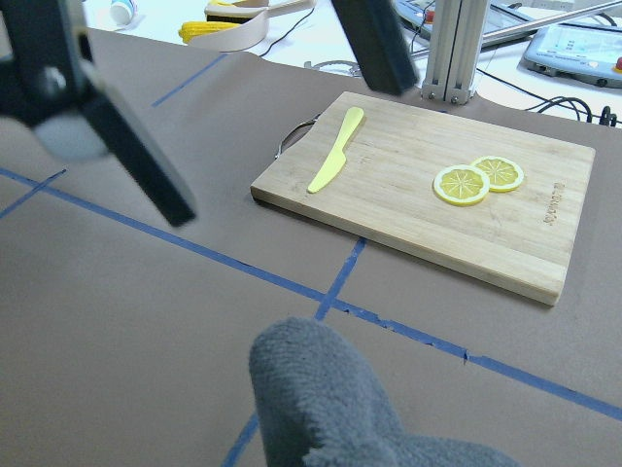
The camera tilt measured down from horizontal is 46°.
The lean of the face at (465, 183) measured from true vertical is 84°.
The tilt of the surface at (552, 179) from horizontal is 0°.
